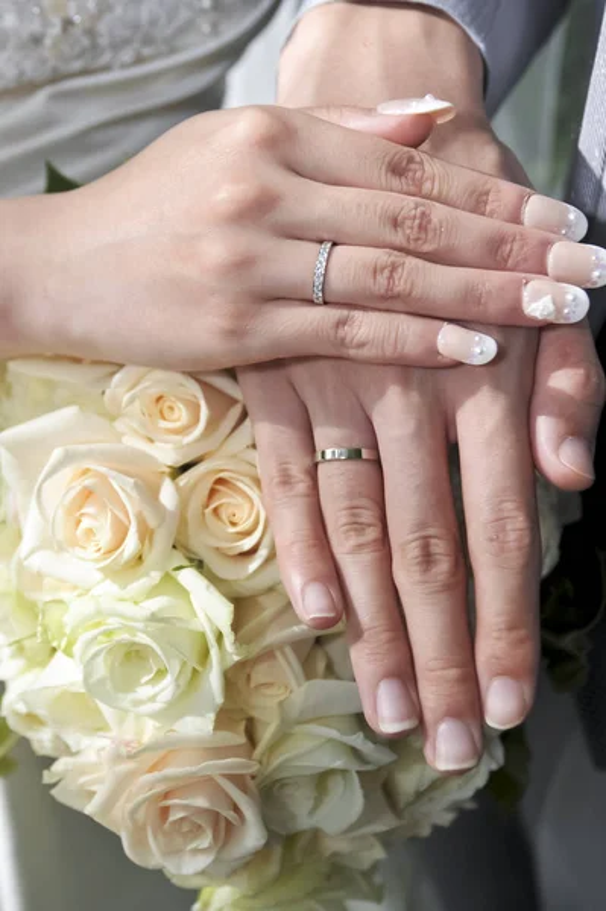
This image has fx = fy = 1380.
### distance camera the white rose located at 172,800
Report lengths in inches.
Roughly 15.8 in

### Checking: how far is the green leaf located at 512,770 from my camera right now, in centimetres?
Roughly 48.5 cm

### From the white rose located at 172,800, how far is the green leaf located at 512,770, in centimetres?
Roughly 13.9 cm

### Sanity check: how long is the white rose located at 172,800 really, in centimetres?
Roughly 6.5 cm

